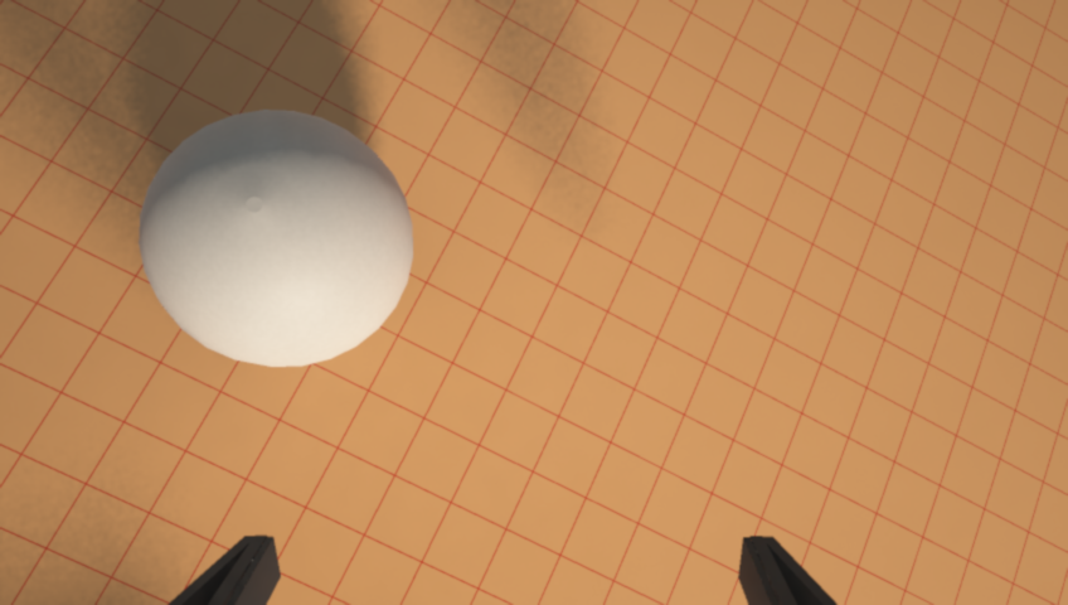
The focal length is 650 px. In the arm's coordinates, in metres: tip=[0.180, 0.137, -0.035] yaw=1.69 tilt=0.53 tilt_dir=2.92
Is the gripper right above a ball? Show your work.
Ball: pixel (276, 238)
Where the gripper would land: (487, 518)
Gap right in the picture ≈ -0.034 m
Gap up in the picture ≈ 0.046 m
Picture right, in the arm's axes = (cos(yaw), sin(yaw)) = (cos(1.69), sin(1.69)) = (-0.119, 0.993)
Picture up, in the arm's axes = (-sin(yaw), cos(yaw)) = (-0.993, -0.119)
Move = gap right × picture right + gap up × picture up = -0.034 × (-0.119, 0.993) + 0.046 × (-0.993, -0.119) = (-0.042, -0.039) m
New position = tip + move = (0.180, 0.137) + (-0.042, -0.039) = (0.138, 0.098) m
Length of the move = √((-0.042)² + (-0.039)²) = 0.057 m
Lined up (within 0.02 m)? 0.057 ≥ 0.02, so no
